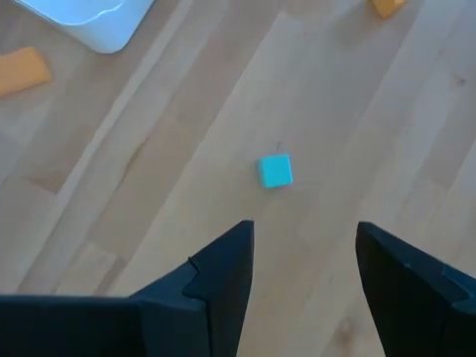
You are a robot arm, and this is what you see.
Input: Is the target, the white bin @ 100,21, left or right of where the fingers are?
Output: left
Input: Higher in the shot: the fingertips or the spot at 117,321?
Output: the fingertips
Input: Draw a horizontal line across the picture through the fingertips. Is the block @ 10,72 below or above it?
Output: above
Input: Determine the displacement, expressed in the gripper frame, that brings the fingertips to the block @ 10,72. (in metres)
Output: left: 0.263, up: 0.050 and forward: 0.223
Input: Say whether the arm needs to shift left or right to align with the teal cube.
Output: left
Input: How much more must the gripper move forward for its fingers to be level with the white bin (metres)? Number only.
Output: 0.195
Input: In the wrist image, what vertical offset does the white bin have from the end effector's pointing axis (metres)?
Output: up: 0.091
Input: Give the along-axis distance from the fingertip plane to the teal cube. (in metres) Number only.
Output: 0.221
